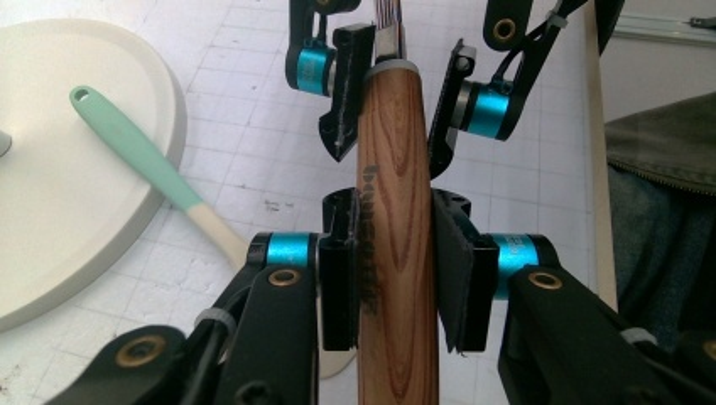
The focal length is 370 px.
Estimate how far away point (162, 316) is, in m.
0.174
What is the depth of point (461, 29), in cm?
24.0
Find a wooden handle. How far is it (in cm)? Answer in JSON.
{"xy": [399, 318], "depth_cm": 7.3}
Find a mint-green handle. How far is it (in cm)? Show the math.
Pixel: (108, 122)
Edges: (123, 160), (145, 137)
Size in pixels = sqrt((145 - 123)**2 + (160 - 137)**2) = 32 px
Real size ~ 1.6 cm
Distance from the camera = focal length * real size / size in pixels = 370 * 1.6 / 32 = 18.5 cm
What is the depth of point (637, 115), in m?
0.321
